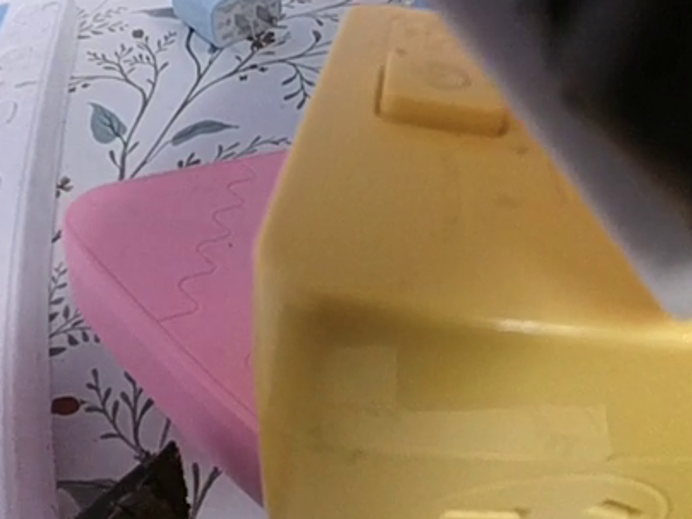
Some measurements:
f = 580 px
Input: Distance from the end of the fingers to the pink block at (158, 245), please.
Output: 3 inches
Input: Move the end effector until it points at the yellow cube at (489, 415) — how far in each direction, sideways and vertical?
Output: right 0 inches and up 2 inches
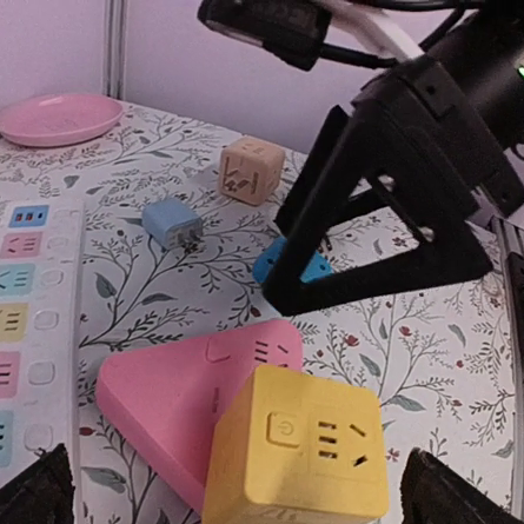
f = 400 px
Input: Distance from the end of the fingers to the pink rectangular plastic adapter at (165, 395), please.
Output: 4 inches
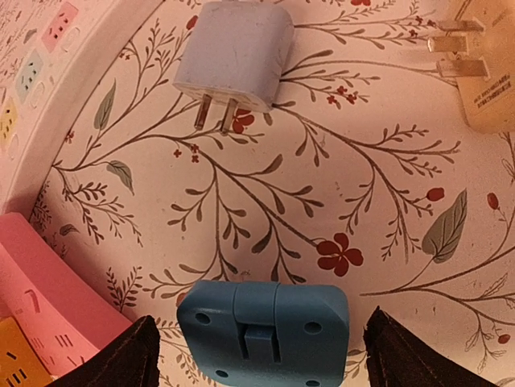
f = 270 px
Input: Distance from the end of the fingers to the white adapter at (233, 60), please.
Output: 4 inches
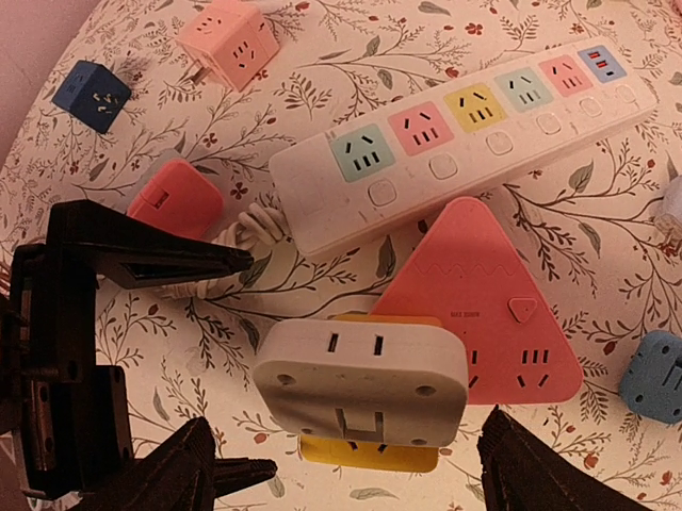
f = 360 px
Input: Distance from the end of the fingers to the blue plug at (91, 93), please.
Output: 15 inches
